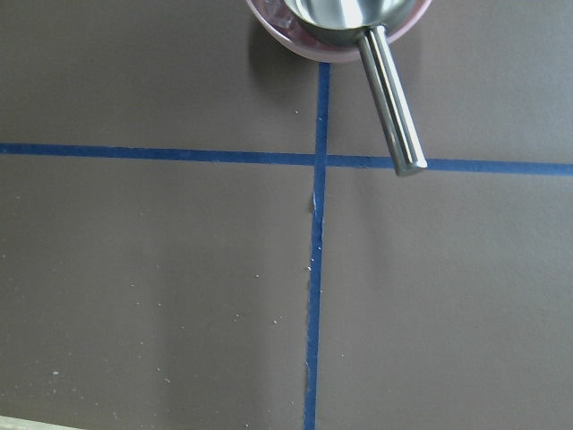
<question>Compared with point 406,114, is point 34,288 closer to the camera?</question>
<answer>no</answer>
<question>Estimate depth: point 202,290.</question>
<answer>37.0cm</answer>
<question>From this vantage point, how far off is point 92,263?</question>
<answer>37.5cm</answer>
<question>So how far away from us is point 206,88 in this picture?</question>
<answer>37.1cm</answer>
<question>From the camera, how far is point 252,271?</question>
<answer>36.9cm</answer>
